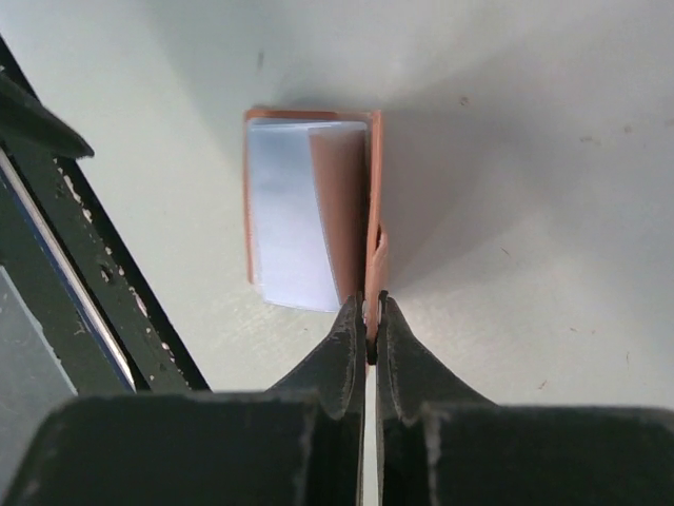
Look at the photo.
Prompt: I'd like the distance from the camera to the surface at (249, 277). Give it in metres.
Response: 0.290 m.

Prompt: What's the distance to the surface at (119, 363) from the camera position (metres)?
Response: 0.367 m.

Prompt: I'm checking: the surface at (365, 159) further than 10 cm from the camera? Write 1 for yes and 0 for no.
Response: 1

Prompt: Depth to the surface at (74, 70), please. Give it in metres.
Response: 0.321 m.

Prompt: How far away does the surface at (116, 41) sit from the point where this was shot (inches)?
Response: 11.7 in.

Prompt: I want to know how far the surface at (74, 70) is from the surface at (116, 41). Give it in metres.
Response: 0.045 m.

